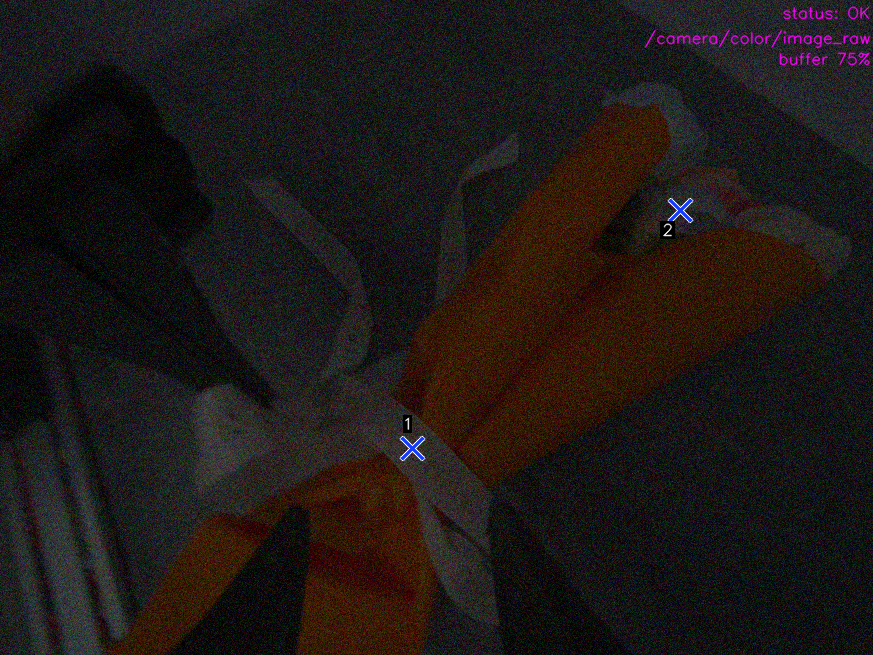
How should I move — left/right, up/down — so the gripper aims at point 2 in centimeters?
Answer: right 19.1 / up 3.5
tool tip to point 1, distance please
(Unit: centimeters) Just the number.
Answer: 10.7
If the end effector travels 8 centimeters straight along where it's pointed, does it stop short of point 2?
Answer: Yes.
